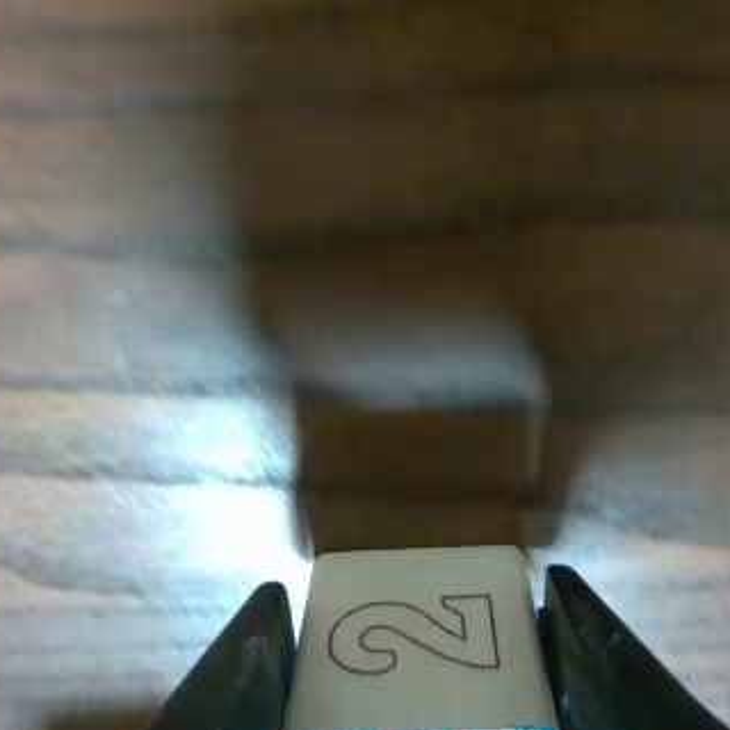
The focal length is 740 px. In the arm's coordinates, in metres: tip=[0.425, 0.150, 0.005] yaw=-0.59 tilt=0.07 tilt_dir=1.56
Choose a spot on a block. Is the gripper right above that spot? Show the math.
Block: pixel (418, 699)
Spot straight below the gripper: (397, 640)
Offset right in the picture ≈ 0.003 m
Offset up in the picture ≈ 0.004 m
Picture right, in the arm's axes = (cos(yaw), sin(yaw)) = (cos(-0.59), sin(-0.59)) = (0.831, -0.556)
Picture up, in the arm's axes = (-sin(yaw), cos(yaw)) = (0.556, 0.831)
Move = offset right × picture right + offset up × picture up = 0.003 × (0.831, -0.556) + 0.004 × (0.556, 0.831) = (0.005, 0.002) m
Target = tip + move = (0.425, 0.150) + (0.005, 0.002) = (0.430, 0.152) m
Length of the move = √(0.005² + 0.002²) = 0.005 m
Lined up (within 0.02 m)? 0.005 < 0.02, so yes
